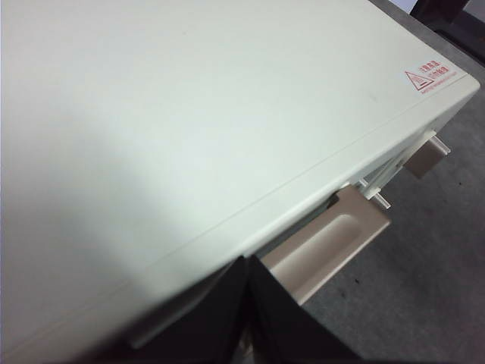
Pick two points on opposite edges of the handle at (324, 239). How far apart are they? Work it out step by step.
True span ≈ 2.1 cm
Edges: (309, 223), (345, 263)
Apparent span = √((345 - 309)² + (263 - 223)²) = 54 px
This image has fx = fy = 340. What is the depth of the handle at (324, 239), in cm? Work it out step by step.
Depth = focal length · true span / apparent span = 340 · 2.1 / 54 = 13.2 cm
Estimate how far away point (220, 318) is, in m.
0.081
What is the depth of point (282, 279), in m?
0.130
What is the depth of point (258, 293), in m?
0.093
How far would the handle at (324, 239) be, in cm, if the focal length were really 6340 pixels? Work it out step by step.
Depth = focal length · true span / apparent span = 6340 · 2.1 / 54 = 246.6 cm
